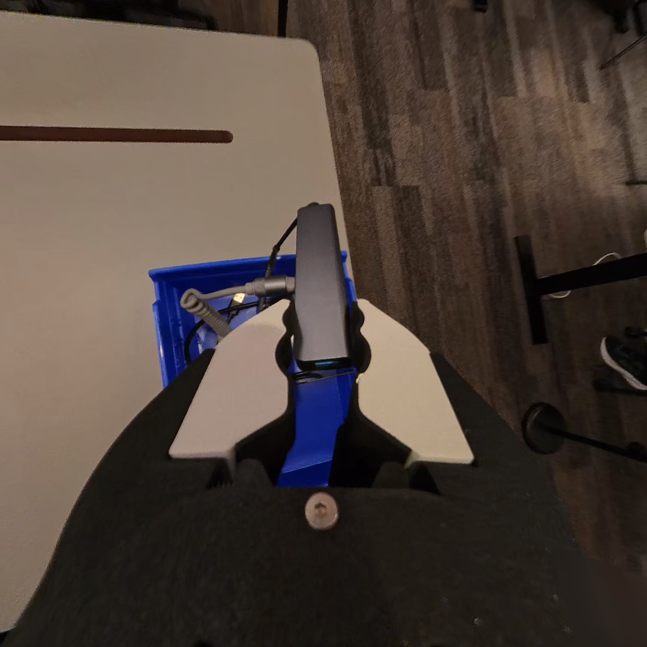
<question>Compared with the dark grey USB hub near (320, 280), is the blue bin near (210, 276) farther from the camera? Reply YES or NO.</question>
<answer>YES</answer>
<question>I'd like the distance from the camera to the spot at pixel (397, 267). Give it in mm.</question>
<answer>1263 mm</answer>
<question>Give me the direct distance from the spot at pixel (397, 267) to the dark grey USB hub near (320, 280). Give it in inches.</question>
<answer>47.1 in</answer>
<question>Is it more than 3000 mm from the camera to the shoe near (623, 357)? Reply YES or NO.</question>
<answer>NO</answer>
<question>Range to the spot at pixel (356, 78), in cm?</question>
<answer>129.7 cm</answer>
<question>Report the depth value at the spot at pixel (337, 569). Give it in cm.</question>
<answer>4.2 cm</answer>
